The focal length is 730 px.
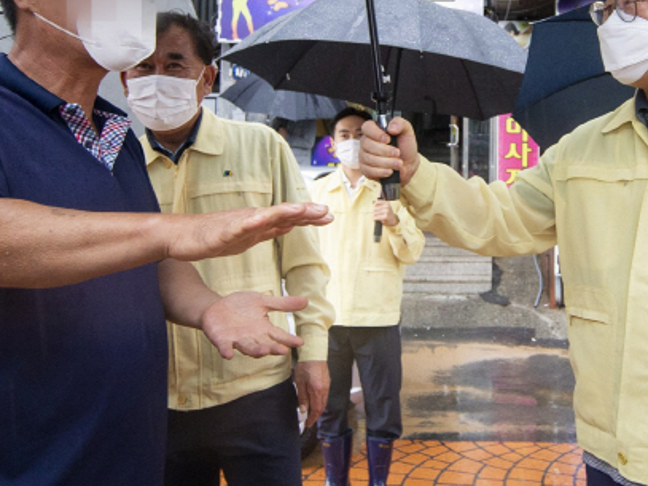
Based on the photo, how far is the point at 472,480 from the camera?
445cm

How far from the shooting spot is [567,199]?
2075mm

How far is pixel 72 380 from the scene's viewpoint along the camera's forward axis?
4.91ft

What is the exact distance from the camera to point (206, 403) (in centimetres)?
241

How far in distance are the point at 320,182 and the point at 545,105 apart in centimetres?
202

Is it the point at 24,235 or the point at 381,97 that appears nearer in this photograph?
the point at 24,235

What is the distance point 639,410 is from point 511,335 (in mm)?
6560

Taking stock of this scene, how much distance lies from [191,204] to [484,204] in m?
1.05

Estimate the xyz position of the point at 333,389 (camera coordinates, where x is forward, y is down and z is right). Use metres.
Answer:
(4.18, 0.83, 0.06)

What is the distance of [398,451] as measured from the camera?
16.3 ft

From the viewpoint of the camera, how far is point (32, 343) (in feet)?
4.77

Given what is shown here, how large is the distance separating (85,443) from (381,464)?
2.84 meters

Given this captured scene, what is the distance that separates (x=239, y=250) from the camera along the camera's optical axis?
1342 mm

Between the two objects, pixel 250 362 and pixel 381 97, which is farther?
pixel 250 362

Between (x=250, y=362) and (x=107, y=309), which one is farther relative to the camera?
(x=250, y=362)

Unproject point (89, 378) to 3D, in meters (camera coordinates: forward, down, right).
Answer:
(1.52, 0.27, -0.47)

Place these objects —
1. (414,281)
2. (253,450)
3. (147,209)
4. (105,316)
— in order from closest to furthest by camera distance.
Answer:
(105,316) → (147,209) → (253,450) → (414,281)

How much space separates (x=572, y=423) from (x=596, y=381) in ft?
12.4

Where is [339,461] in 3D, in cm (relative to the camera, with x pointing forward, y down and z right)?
(412, 121, 9)

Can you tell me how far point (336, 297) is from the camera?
4.27 meters

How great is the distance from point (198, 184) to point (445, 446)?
318cm

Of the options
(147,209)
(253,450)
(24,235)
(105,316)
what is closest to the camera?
(24,235)

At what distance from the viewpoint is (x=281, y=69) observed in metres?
4.17
